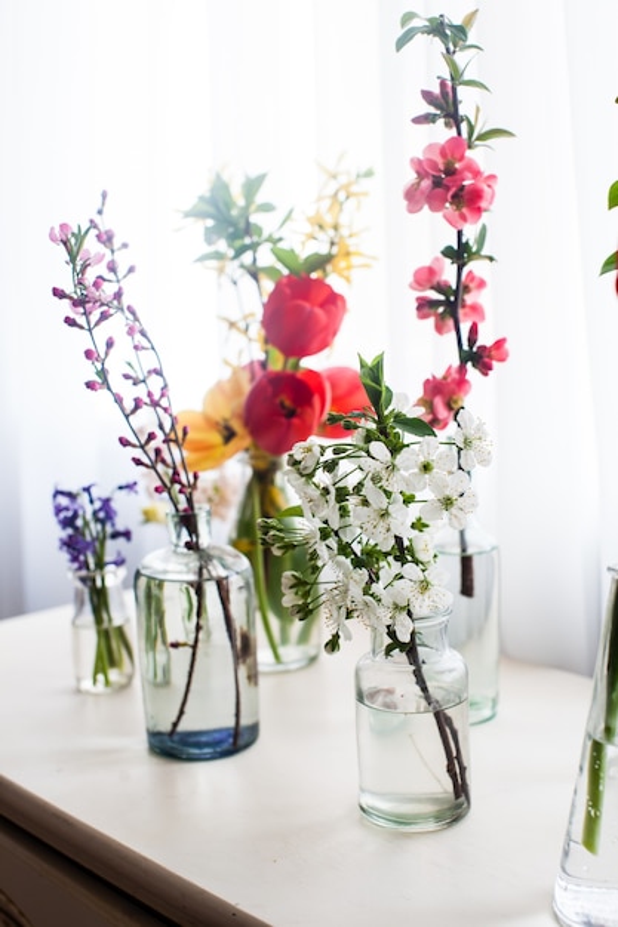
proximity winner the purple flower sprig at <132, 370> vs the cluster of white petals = cluster of white petals
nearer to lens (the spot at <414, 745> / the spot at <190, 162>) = spot at <414, 745>
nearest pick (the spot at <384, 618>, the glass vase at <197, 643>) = spot at <384, 618>
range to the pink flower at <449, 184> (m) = 0.886
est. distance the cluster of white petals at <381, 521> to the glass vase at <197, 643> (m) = 0.202
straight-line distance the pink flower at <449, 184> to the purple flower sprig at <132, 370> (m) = 0.207
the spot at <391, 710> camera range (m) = 0.851
